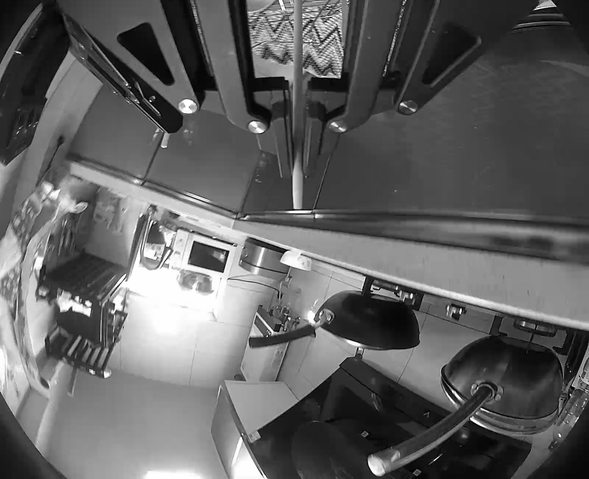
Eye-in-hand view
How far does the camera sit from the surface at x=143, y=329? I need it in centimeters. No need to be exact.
122 centimetres or so.

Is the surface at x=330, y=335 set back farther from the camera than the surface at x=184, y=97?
yes

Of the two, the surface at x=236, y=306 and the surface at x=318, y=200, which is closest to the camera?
The surface at x=318, y=200, it seems.

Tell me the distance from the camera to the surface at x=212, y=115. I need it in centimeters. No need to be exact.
Looks like 86 centimetres.

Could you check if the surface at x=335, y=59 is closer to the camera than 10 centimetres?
no

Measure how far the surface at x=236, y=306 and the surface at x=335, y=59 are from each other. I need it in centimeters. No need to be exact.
That's roughly 158 centimetres.

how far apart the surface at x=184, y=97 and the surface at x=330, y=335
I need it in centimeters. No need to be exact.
They're about 117 centimetres apart.

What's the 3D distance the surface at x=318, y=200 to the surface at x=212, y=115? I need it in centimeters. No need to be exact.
Somewhere around 75 centimetres.

